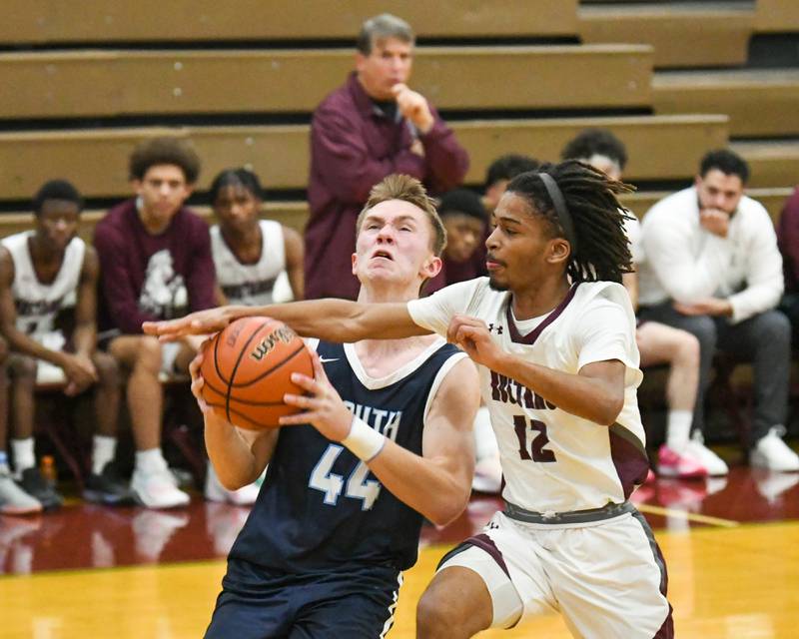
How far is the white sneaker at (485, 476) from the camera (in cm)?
1342.9
